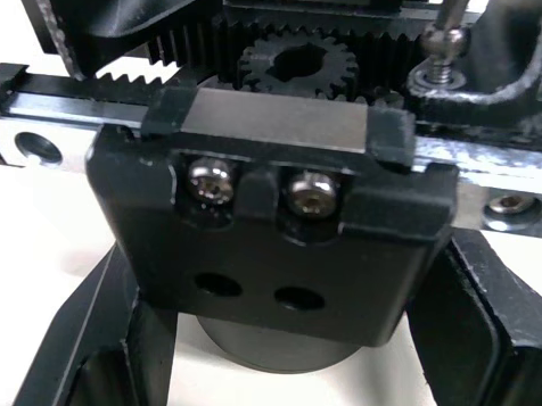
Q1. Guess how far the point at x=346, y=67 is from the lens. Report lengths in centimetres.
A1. 5.8 centimetres.

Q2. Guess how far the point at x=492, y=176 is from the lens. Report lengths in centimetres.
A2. 5.2 centimetres.

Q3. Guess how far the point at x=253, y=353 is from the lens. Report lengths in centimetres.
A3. 8.1 centimetres.

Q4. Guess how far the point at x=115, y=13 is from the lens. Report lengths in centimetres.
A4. 6.1 centimetres.

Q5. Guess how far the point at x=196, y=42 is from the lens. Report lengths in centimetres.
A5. 6.6 centimetres.

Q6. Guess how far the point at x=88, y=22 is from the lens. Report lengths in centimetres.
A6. 5.8 centimetres.

